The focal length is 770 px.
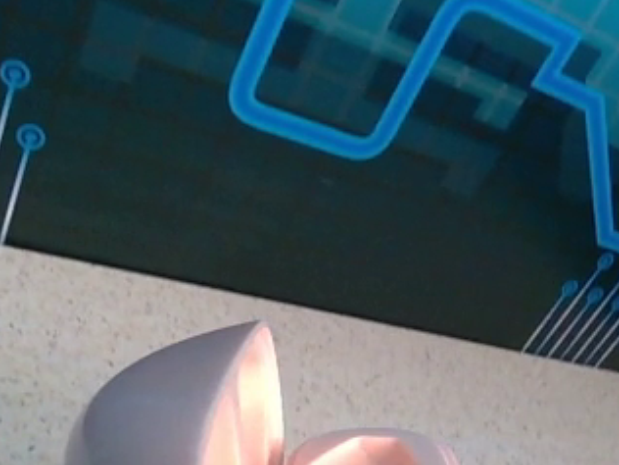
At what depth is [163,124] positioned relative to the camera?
1.777 feet

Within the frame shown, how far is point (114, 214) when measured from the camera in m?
0.57

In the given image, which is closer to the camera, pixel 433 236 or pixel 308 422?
pixel 308 422

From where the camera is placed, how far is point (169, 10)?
50.1 cm

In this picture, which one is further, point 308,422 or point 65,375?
point 308,422

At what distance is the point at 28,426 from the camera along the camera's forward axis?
432 millimetres

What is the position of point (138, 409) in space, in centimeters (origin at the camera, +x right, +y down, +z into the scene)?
(-1.5, 1.5, 6.5)

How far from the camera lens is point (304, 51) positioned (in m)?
0.54

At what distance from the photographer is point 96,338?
1.694 feet

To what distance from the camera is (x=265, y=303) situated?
25.19 inches

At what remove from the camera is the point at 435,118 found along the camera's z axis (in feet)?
1.94

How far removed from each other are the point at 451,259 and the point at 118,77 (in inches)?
12.65

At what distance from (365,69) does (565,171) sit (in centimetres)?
21.4

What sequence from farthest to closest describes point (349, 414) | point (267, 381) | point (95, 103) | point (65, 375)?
point (349, 414), point (95, 103), point (65, 375), point (267, 381)

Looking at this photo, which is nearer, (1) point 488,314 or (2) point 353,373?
(2) point 353,373

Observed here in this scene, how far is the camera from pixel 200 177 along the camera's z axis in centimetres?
57.1

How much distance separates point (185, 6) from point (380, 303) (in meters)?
0.31

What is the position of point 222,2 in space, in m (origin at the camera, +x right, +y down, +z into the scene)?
(-0.054, -0.144, 0.506)

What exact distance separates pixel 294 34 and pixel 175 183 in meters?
0.14

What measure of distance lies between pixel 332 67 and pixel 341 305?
0.22 metres

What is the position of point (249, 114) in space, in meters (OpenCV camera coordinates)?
(-0.041, -0.081, 0.553)

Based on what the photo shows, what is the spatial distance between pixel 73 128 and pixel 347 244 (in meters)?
0.23

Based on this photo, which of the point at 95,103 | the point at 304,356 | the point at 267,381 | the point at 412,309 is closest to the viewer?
the point at 267,381
